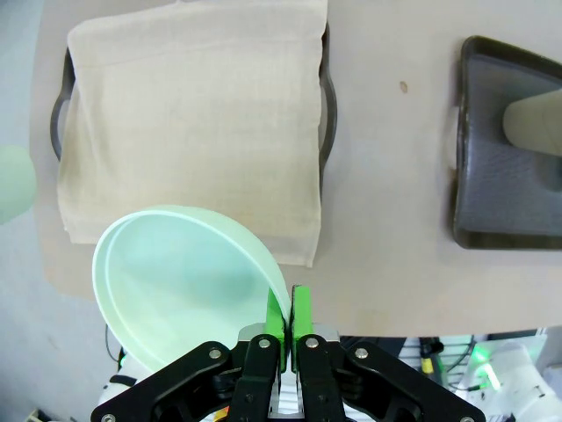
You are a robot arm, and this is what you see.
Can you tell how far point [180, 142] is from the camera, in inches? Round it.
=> 16 in
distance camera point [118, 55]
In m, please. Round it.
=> 0.38 m
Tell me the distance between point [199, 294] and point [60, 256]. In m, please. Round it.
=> 0.47 m
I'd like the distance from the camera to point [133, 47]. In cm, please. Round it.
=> 37 cm
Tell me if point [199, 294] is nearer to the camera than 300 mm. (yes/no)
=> yes
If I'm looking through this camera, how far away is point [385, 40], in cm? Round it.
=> 35 cm
